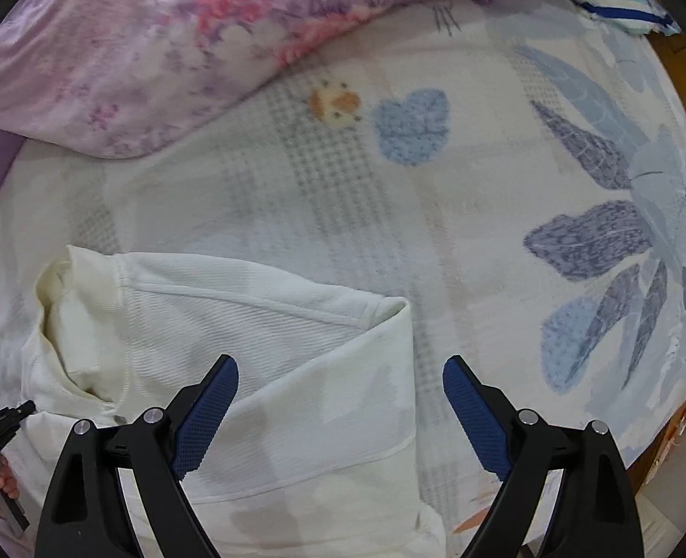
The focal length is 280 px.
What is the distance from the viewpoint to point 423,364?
0.674 feet

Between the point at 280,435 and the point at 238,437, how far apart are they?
0.122 feet

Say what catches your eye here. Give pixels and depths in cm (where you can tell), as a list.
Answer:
- purple floral quilt [131, 65]
- pale fleece blanket [430, 212]: 20.1 cm
- teal-and-white cushion [615, 5]

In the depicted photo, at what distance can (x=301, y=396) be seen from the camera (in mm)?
197

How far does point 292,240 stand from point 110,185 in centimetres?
19.2

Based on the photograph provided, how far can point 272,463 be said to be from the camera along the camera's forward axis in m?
0.199

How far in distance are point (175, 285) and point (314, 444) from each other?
0.166 meters

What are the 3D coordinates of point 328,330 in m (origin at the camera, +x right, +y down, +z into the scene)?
(-0.010, 0.036, 0.198)

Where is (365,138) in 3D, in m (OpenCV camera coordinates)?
(0.017, -0.104, 0.194)

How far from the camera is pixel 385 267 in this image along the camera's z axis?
20.2cm

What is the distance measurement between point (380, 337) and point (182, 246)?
0.165 meters

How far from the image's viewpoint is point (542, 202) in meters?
0.202

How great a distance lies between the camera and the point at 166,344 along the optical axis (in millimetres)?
186

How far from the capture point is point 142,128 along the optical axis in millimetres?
175

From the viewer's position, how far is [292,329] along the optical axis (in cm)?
19.6
